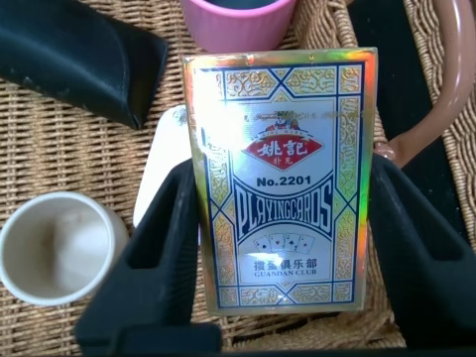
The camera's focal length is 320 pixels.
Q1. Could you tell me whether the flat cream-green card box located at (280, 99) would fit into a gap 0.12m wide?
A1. yes

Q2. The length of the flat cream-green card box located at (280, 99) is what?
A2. 0.094m

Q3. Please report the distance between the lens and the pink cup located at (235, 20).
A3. 0.196m

